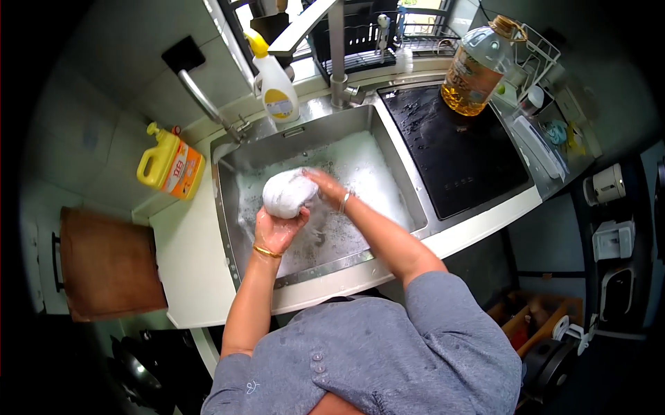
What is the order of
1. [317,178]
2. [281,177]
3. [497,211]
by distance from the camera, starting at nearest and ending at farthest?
[281,177]
[317,178]
[497,211]

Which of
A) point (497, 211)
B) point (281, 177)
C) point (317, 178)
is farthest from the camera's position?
point (497, 211)

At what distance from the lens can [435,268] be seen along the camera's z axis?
315 mm

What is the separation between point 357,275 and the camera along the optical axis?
1.616 ft

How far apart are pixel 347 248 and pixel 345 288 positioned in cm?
19.4

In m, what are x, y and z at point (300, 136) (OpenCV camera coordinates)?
(-0.151, -0.245, 0.676)

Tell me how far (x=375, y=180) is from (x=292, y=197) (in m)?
0.360

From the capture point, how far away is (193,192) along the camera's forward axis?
52.0cm

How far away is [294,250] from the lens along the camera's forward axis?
66.0cm

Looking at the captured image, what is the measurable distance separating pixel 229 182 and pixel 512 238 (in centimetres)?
179.0

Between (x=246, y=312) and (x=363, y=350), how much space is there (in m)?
0.224

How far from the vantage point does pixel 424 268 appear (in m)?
0.317

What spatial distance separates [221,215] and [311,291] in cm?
32.2

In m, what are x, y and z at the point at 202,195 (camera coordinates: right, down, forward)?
(-0.427, -0.043, 0.533)

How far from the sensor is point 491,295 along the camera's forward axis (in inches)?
44.10

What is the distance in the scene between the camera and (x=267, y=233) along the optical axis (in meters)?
0.389

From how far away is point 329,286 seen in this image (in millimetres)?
489

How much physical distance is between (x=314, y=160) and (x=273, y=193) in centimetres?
37.8

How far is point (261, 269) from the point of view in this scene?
0.361 meters

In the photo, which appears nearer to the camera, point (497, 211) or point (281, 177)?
point (281, 177)

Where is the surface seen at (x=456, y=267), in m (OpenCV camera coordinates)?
(0.743, 0.387, 1.251)

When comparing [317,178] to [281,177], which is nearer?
[281,177]
